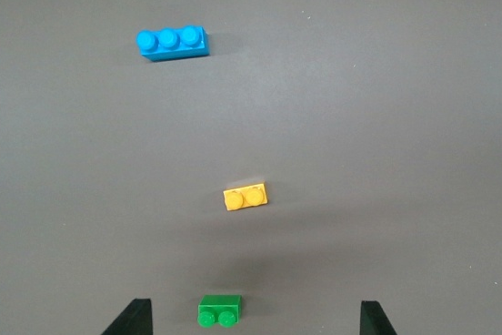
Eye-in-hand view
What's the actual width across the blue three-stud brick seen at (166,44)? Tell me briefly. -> Probably around 4.4 cm.
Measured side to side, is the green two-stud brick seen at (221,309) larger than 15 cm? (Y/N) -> N.
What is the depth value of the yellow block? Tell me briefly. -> The camera is 53.4 cm from the yellow block.
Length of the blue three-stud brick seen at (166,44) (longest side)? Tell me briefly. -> It's about 9.7 cm long.
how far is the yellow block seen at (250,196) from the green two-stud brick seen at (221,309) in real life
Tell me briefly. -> About 19.1 cm.
